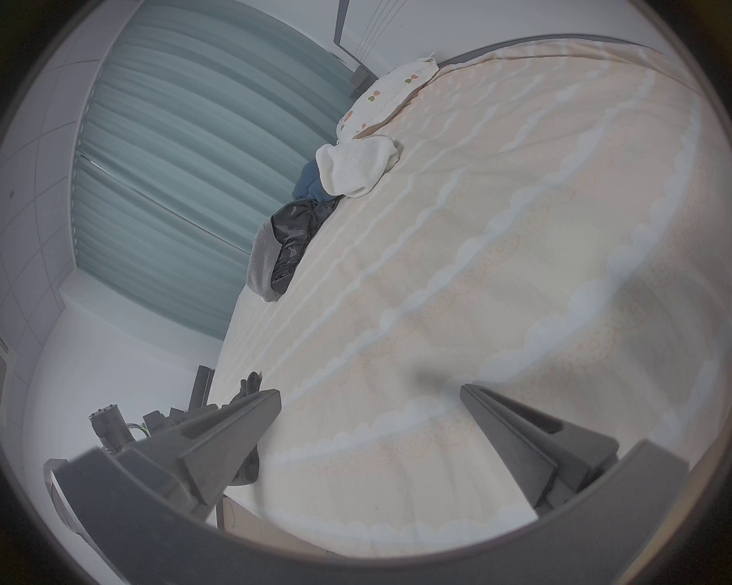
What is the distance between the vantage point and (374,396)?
14.4cm

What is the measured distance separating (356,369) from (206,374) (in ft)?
9.678

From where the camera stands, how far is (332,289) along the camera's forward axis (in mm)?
275

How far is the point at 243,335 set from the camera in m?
0.686

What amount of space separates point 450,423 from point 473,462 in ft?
0.084

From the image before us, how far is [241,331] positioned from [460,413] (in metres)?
0.878

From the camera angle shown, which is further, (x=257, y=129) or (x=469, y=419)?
(x=257, y=129)

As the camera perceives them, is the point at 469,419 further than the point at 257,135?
No

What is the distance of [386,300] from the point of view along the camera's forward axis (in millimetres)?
182

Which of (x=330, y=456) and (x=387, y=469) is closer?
(x=387, y=469)

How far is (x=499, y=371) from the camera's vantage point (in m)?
0.089

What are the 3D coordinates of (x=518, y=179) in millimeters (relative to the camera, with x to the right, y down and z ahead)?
(118, -88, 116)

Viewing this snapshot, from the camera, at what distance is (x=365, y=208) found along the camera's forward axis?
0.308 m

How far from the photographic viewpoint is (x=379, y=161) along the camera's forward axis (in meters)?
0.299

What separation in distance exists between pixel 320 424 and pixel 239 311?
1.190m

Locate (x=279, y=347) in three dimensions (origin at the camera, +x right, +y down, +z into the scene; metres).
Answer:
(-0.159, 0.100, 0.341)

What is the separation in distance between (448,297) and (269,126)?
1.668 metres

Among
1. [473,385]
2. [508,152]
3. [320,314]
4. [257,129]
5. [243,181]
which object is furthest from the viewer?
[243,181]

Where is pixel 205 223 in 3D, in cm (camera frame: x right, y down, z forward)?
(-141.9, -61.5, 139.4)

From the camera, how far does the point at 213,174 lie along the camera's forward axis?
1.159 meters

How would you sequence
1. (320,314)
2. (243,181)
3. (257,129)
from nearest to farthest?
1. (320,314)
2. (257,129)
3. (243,181)

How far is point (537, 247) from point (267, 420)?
171mm

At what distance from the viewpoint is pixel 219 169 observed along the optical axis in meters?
1.148
